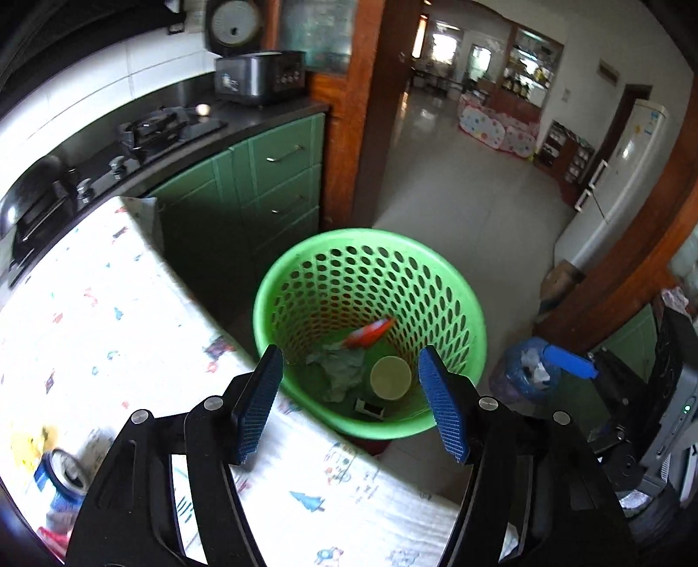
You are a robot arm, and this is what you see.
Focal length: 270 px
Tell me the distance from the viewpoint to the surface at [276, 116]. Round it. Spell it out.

sixty-six centimetres

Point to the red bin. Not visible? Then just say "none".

none

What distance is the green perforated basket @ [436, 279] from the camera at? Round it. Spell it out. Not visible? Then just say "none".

thirty-seven centimetres

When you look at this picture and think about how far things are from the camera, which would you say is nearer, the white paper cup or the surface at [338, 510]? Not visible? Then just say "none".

the surface at [338, 510]

